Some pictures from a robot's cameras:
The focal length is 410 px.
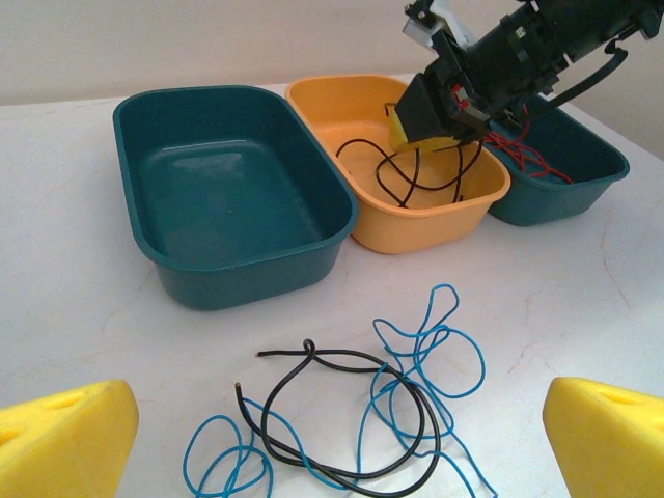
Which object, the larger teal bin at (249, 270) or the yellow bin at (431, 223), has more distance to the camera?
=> The yellow bin is further away.
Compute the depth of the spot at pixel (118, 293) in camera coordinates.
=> Maybe 30.7 centimeters.
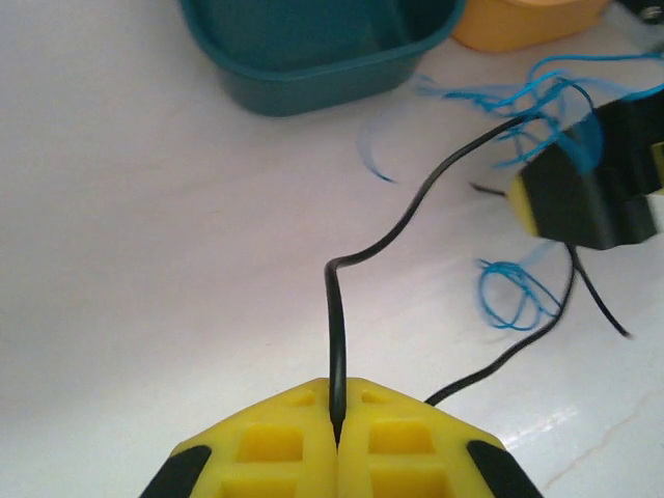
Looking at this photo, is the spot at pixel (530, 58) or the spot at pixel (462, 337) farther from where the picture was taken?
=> That would be the spot at pixel (530, 58).
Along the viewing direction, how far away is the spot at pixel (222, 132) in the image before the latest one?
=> 44.4 centimeters or so.
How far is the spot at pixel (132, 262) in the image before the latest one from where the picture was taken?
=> It's about 32.8 centimeters away.
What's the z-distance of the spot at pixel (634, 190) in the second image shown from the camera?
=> Close to 17.6 centimeters.
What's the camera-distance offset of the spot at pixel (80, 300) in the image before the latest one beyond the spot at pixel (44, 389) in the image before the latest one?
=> 4.6 centimeters, approximately.
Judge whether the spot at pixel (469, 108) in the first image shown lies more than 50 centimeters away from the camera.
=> No.
